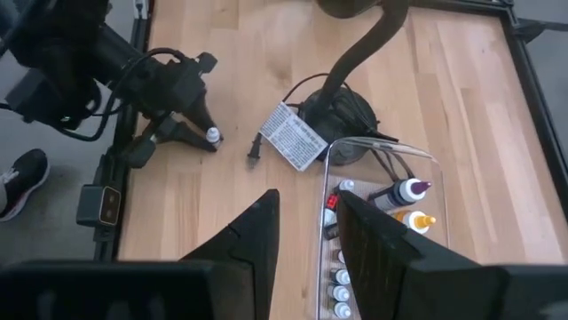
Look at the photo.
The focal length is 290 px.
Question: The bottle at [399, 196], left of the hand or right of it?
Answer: right

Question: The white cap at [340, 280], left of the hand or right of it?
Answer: right

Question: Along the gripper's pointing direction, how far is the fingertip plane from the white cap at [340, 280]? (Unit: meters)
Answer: 0.194

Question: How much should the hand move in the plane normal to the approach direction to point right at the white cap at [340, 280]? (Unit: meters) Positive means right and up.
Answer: (0.064, -0.218)

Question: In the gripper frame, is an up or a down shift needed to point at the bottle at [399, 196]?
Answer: down

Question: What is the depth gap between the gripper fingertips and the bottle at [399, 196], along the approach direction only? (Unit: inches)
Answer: 9.3

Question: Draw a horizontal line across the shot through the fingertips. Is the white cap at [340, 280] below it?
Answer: yes

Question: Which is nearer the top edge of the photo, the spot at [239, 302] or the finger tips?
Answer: the finger tips

